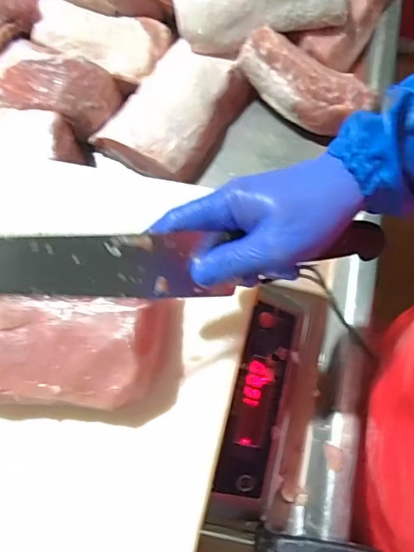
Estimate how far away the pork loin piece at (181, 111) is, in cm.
61.9
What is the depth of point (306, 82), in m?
0.566
